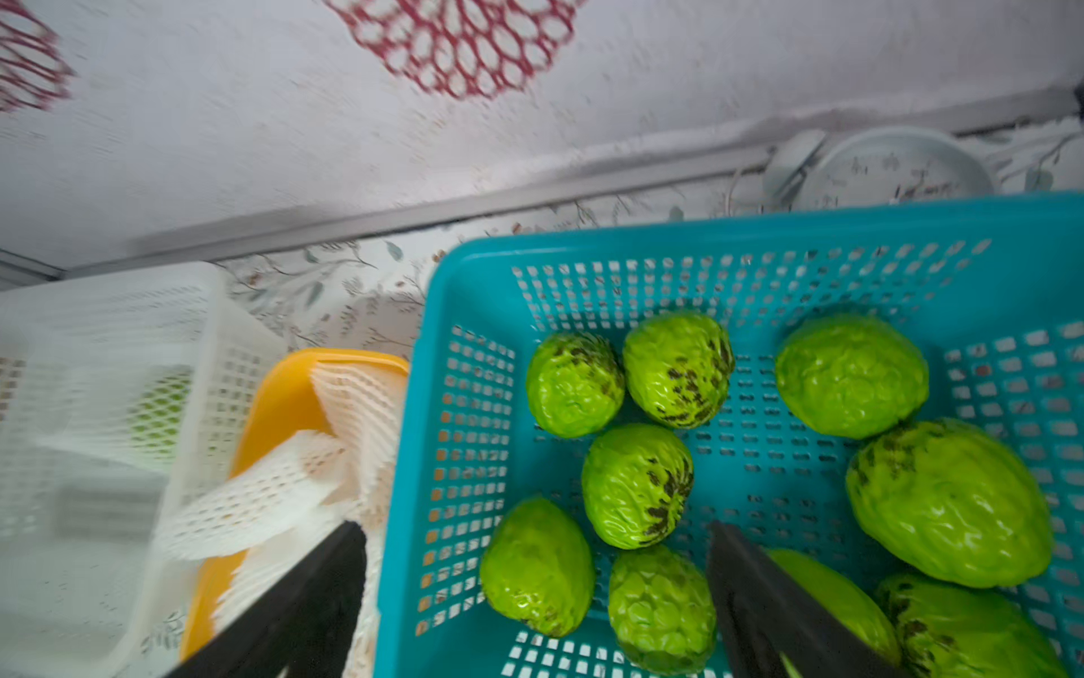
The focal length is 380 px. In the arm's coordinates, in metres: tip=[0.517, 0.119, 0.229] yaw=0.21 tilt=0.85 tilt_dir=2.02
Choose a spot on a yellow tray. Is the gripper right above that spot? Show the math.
Yellow tray: pixel (288, 411)
Going straight down, the gripper lands at: (602, 512)
Error right in the image ≈ -0.267 m
Error up in the image ≈ 0.068 m
Image right, in the arm's axes = (cos(yaw), sin(yaw)) = (cos(0.21), sin(0.21)) = (0.978, 0.208)
Image up, in the arm's axes = (-sin(yaw), cos(yaw)) = (-0.208, 0.978)
Move = error right × image right + error up × image up = -0.267 × (0.978, 0.208) + 0.068 × (-0.208, 0.978) = (-0.275, 0.011) m
Target = tip + move = (0.517, 0.119) + (-0.275, 0.011) = (0.242, 0.130) m
Length of the move = √((-0.275)² + 0.011²) = 0.275 m
Lined up (within 0.02 m)? 0.275 ≥ 0.02, so no
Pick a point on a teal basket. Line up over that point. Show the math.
Teal basket: pixel (969, 274)
Going straight down, the gripper lands at: (602, 512)
Error right in the image ≈ 0.203 m
Error up in the image ≈ 0.114 m
Image right, in the arm's axes = (cos(yaw), sin(yaw)) = (cos(0.21), sin(0.21)) = (0.978, 0.208)
Image up, in the arm's axes = (-sin(yaw), cos(yaw)) = (-0.208, 0.978)
Move = error right × image right + error up × image up = 0.203 × (0.978, 0.208) + 0.114 × (-0.208, 0.978) = (0.175, 0.154) m
Target = tip + move = (0.517, 0.119) + (0.175, 0.154) = (0.692, 0.273) m
Length of the move = √(0.175² + 0.154²) = 0.233 m
Already lined up (within 0.02 m)? 0.233 ≥ 0.02, so no
